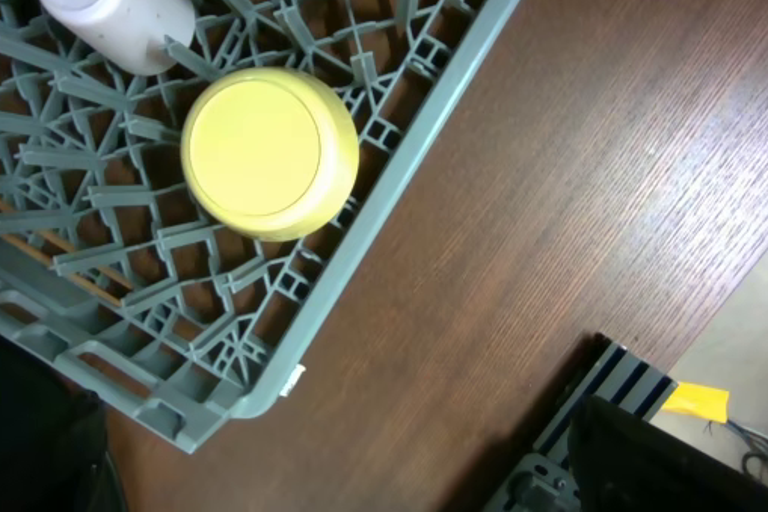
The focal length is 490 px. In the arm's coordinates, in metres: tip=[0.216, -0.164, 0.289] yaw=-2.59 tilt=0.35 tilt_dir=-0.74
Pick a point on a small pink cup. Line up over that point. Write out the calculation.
Small pink cup: at (115, 5)
Spot straight below the gripper: (375, 247)
Gap right in the picture ≈ -0.148 m
Gap up in the picture ≈ 0.151 m
Picture right, in the arm's axes = (cos(yaw), sin(yaw)) = (cos(-2.59), sin(-2.59)) = (-0.852, -0.524)
Picture up, in the arm's axes = (-sin(yaw), cos(yaw)) = (0.524, -0.852)
Move = gap right * picture right + gap up * picture up = -0.148 * (-0.852, -0.524) + 0.151 * (0.524, -0.852) = (0.205, -0.051) m
Target = tip + move = (0.216, -0.164) + (0.205, -0.051) = (0.421, -0.215) m
Length of the move = sqrt(0.205^2 + (-0.051)^2) = 0.211 m
Lined up before moving (within 0.02 m)? 0.211 >= 0.02, so no
